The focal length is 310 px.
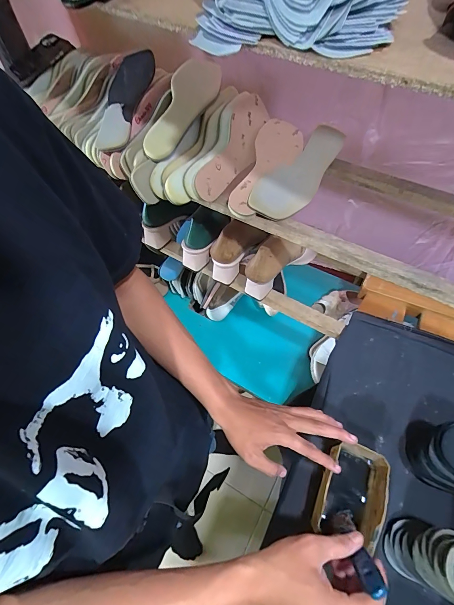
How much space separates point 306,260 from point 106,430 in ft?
1.733

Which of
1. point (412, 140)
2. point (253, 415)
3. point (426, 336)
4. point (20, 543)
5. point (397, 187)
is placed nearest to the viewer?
point (20, 543)

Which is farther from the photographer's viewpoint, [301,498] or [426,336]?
[426,336]

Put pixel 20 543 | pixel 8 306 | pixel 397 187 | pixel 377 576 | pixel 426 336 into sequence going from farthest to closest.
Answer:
1. pixel 426 336
2. pixel 397 187
3. pixel 377 576
4. pixel 20 543
5. pixel 8 306

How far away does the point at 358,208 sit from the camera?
89.1cm

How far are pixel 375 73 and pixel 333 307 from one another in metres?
0.635

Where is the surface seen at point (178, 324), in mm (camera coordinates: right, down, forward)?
(-71, 32, 457)

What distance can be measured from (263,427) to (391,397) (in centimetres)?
24.8

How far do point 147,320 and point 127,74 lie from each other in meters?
0.482

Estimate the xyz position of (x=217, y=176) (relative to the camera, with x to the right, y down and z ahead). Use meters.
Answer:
(-0.016, -0.210, 0.521)

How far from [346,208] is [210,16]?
69.6 centimetres

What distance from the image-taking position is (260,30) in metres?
0.304

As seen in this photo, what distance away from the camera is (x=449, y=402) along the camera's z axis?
0.512 metres

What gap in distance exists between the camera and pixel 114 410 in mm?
303

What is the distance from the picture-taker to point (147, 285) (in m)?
0.446

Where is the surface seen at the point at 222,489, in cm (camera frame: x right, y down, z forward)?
(-1.8, 72.7, 121.8)

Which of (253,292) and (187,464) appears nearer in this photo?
(187,464)

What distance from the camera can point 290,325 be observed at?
0.880 meters

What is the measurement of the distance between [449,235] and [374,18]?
72.6cm

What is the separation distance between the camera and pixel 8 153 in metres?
0.212

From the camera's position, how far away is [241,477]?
4.030ft

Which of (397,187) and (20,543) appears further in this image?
(397,187)

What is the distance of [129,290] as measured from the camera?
0.437 metres
